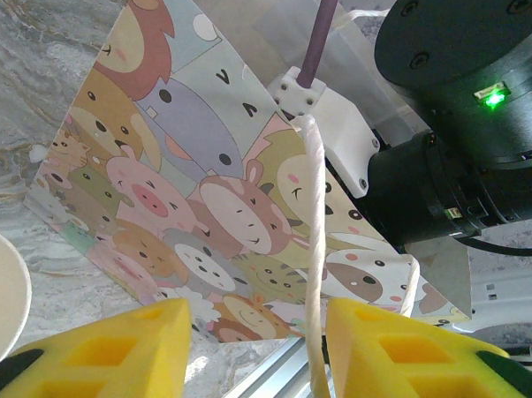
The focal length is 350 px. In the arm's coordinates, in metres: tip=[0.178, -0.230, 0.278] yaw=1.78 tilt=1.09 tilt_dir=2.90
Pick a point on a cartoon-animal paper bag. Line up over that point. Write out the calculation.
Cartoon-animal paper bag: at (173, 177)
Spot straight below the gripper: (46, 348)
Gap right in the picture: about 0.004 m
Gap up in the picture: about 0.076 m
Picture right, in the arm's axes = (cos(yaw), sin(yaw)) = (cos(1.78), sin(1.78)) = (-0.208, 0.978)
Picture up, in the arm's axes = (-sin(yaw), cos(yaw)) = (-0.978, -0.208)
Move = gap right * picture right + gap up * picture up = 0.004 * (-0.208, 0.978) + 0.076 * (-0.978, -0.208) = (-0.075, -0.012) m
New position = tip + move = (0.178, -0.230) + (-0.075, -0.012) = (0.103, -0.242) m
Length of the move = sqrt((-0.075)^2 + (-0.012)^2) = 0.076 m
Lined up before the move (within 0.02 m)? 0.076 >= 0.02, so no
